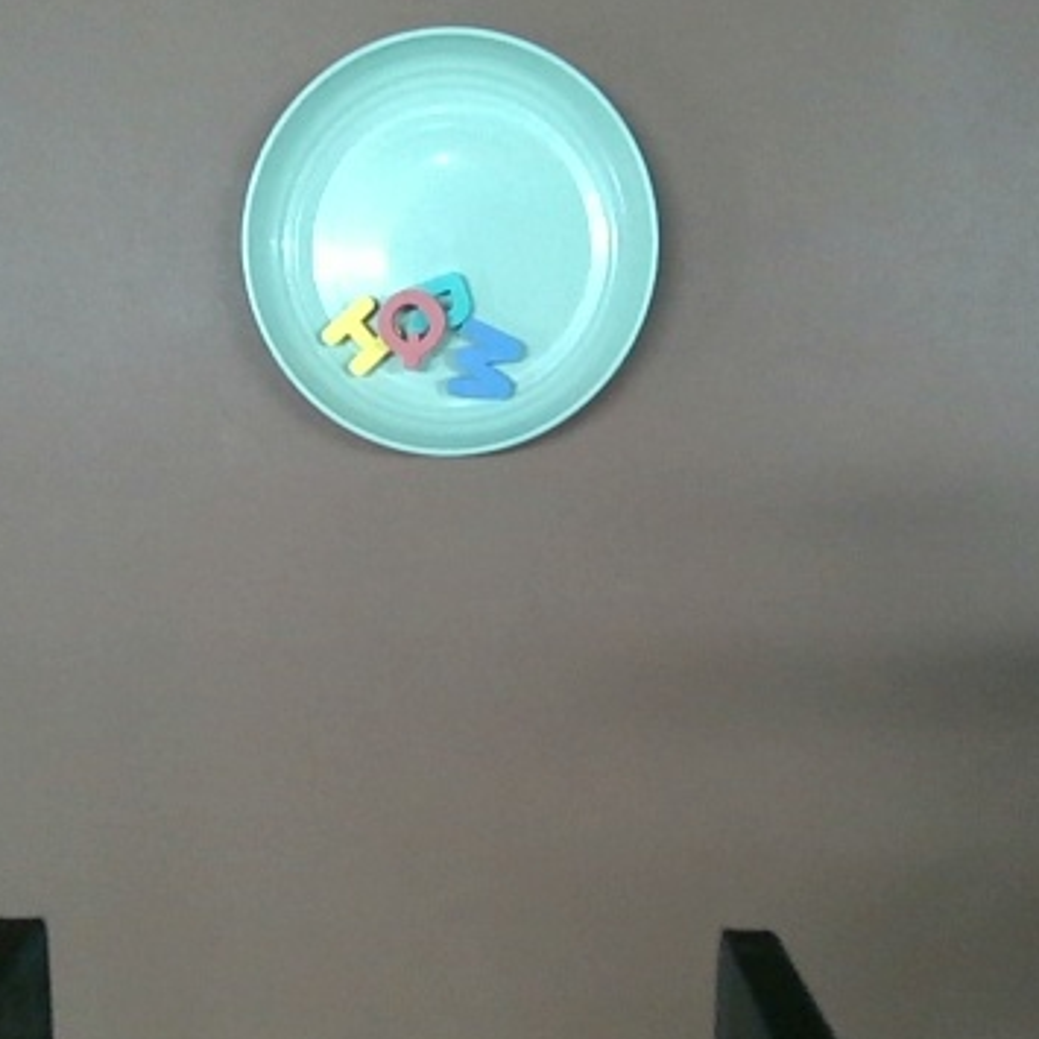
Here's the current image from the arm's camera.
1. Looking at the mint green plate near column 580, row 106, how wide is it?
Roughly 8in
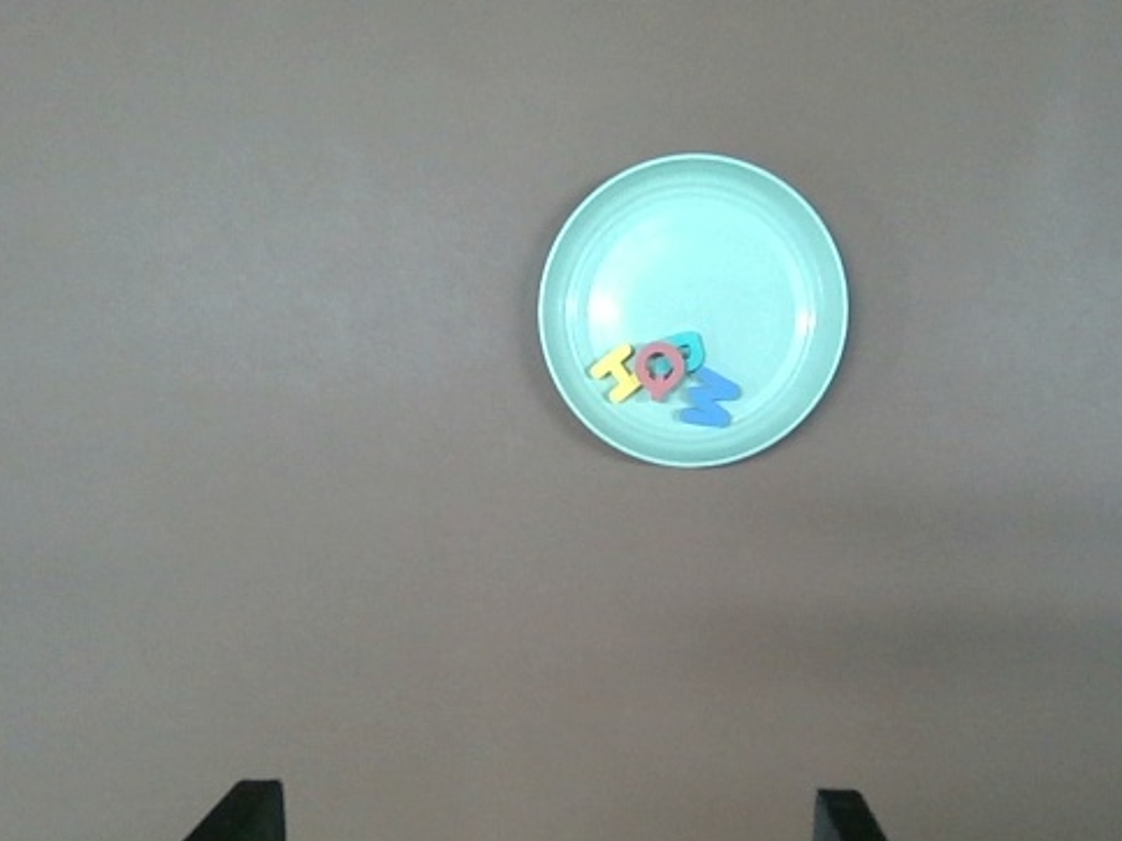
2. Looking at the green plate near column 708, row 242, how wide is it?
Roughly 8in
